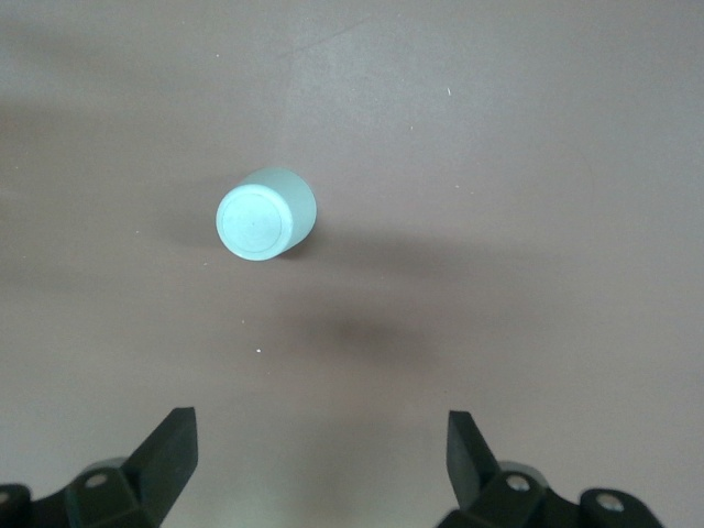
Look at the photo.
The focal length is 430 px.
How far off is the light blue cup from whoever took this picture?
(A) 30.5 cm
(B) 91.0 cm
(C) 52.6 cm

(A) 30.5 cm

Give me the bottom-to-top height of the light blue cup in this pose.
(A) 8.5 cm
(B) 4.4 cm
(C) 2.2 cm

(A) 8.5 cm

